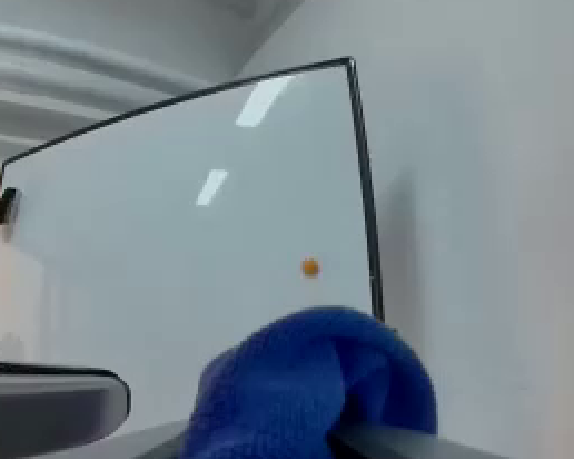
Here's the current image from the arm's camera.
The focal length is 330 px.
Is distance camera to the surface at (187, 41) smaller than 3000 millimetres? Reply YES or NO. YES
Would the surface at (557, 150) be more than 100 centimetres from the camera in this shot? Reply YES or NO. NO
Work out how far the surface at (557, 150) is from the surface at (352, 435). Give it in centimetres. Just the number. 74.5
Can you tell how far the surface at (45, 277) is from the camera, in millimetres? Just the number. 827
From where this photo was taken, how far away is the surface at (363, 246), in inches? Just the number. 24.5
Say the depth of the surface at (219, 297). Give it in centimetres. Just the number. 67.2
